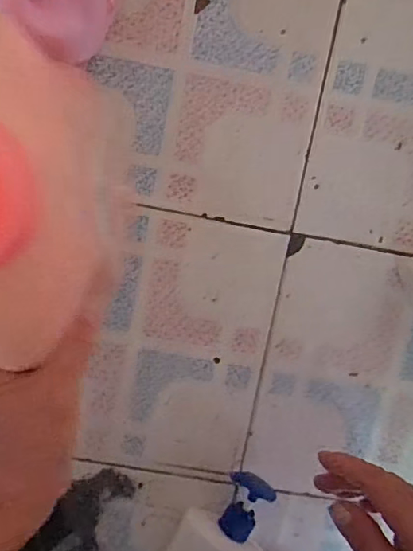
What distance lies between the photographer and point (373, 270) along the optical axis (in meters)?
0.49

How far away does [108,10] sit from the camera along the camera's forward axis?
1.346ft

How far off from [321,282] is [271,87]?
17.9cm

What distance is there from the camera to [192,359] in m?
0.49

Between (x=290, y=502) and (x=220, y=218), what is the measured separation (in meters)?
0.28

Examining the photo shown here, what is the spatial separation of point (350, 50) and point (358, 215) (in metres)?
0.14

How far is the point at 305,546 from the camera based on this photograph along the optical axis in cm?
52.5

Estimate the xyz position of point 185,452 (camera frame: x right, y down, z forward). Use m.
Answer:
(-0.020, 0.167, 0.501)

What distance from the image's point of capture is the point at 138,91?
0.45 m

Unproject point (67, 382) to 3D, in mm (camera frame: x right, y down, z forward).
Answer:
(-73, 56, 279)

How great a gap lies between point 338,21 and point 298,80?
59mm

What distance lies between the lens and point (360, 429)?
20.34 inches

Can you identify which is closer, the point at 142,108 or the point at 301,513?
the point at 142,108

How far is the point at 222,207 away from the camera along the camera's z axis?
0.47 m

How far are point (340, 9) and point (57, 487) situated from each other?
42.9cm

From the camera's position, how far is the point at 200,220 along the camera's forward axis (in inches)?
18.70

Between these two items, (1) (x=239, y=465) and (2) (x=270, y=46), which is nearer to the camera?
(2) (x=270, y=46)

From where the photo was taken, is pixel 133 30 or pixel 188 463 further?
pixel 188 463

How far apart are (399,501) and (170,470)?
224 millimetres

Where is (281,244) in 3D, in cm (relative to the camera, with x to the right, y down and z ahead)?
(6.8, -2.8, 48.2)

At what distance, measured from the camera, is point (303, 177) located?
18.72 inches
